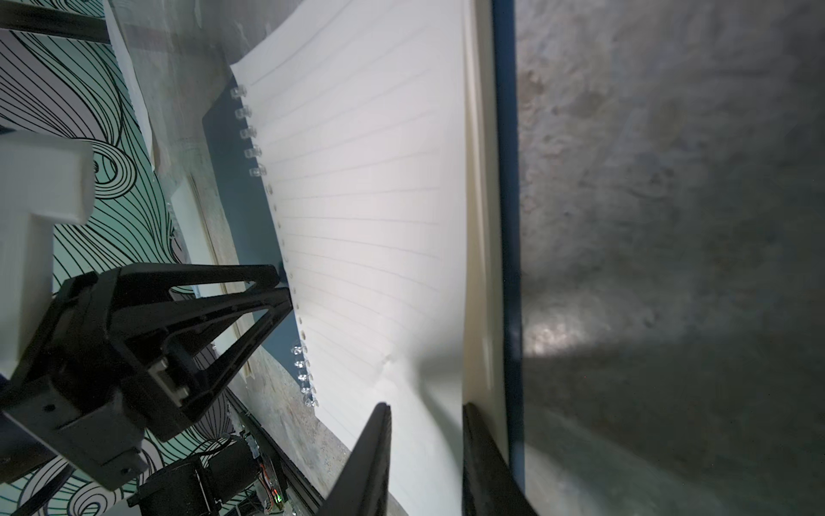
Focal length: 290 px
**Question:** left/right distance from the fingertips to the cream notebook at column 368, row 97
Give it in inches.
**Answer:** Left 0.6 inches

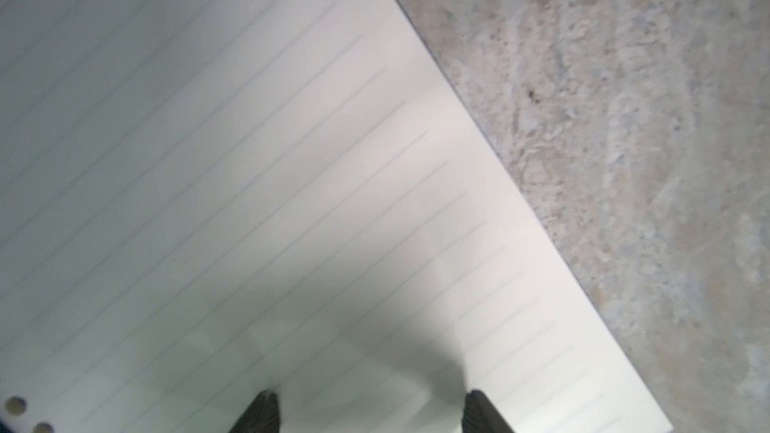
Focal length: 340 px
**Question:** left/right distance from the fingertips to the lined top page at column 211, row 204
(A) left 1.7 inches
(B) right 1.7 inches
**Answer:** (A) left 1.7 inches

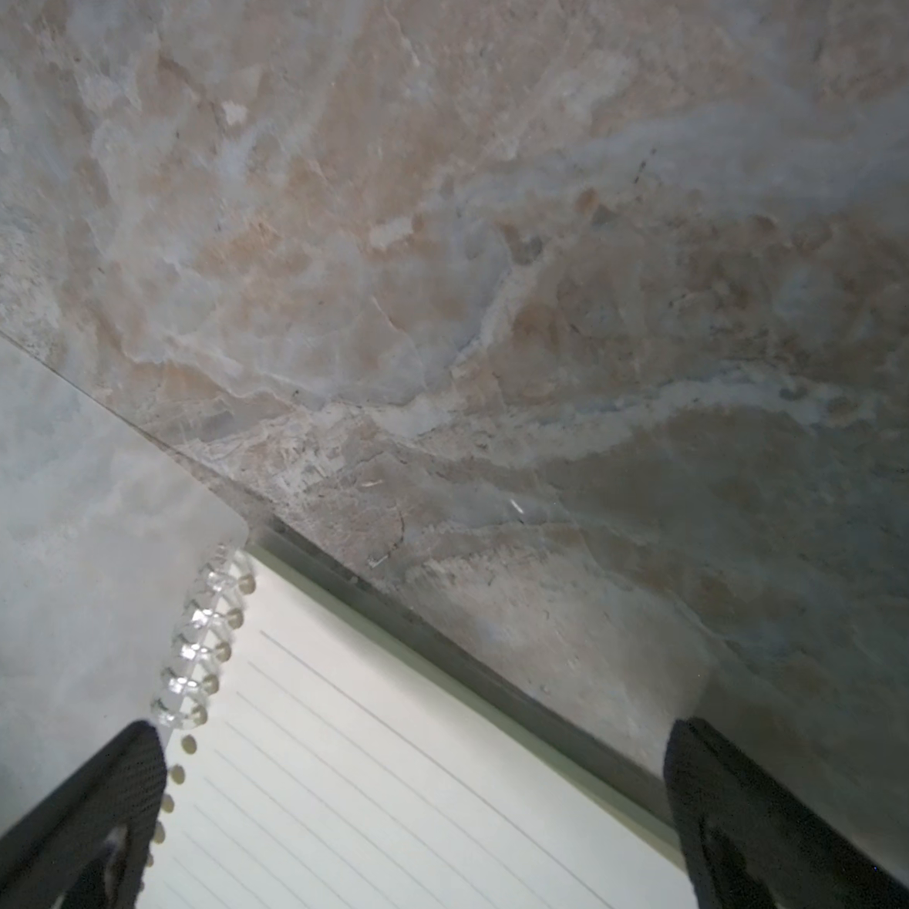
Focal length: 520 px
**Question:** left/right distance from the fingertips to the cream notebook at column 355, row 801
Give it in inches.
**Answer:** Left 0.5 inches

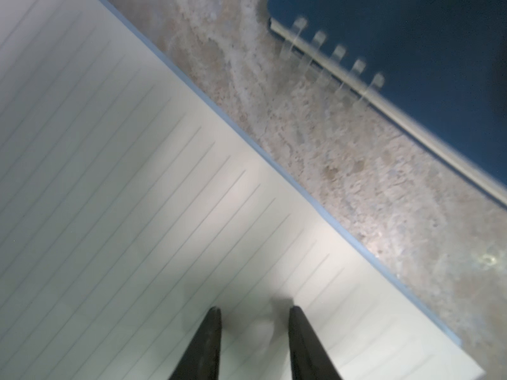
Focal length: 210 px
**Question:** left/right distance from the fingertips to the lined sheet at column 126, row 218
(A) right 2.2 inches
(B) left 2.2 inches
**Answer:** (B) left 2.2 inches

